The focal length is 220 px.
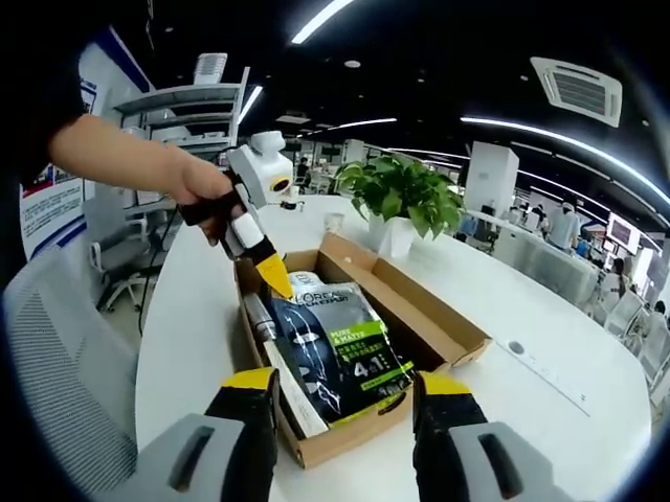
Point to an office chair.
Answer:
(63, 356)

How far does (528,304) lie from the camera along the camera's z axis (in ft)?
1.605

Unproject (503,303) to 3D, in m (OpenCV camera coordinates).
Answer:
(0.422, 0.092, 0.477)

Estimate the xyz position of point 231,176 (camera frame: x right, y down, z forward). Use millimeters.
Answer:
(-127, -105, 209)

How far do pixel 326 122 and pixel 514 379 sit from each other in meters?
6.716

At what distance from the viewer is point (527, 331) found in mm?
373

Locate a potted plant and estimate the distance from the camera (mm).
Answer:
(403, 188), 543 mm

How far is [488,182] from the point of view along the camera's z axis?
4.198 m

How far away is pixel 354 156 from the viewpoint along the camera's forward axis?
5642 millimetres

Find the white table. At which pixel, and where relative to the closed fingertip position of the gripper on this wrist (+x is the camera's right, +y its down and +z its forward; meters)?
(523, 303), offset (0.517, 0.046, 0.363)

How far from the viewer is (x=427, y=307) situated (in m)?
0.373

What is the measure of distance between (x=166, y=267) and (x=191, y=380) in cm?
37.2

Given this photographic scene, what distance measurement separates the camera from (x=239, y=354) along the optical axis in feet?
0.861

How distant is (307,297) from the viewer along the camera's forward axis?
9.47 inches

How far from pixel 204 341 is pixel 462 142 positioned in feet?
21.156

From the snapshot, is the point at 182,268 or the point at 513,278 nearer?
the point at 182,268

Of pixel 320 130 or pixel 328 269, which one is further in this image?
pixel 320 130

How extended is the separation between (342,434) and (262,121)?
23.263ft

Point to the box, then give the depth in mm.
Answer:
(446, 329), 334 mm

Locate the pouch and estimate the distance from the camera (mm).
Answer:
(335, 356), 192 mm

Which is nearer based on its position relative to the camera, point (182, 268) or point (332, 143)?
point (182, 268)

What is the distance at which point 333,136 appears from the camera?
5.842 m
